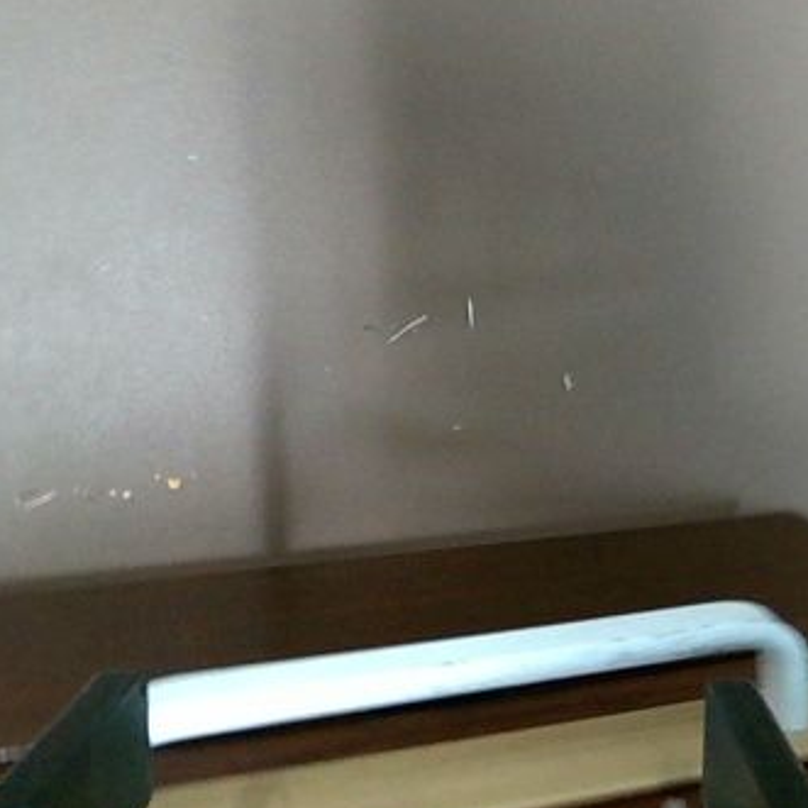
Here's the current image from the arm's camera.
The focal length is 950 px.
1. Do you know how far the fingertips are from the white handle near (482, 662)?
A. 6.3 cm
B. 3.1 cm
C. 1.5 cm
A.
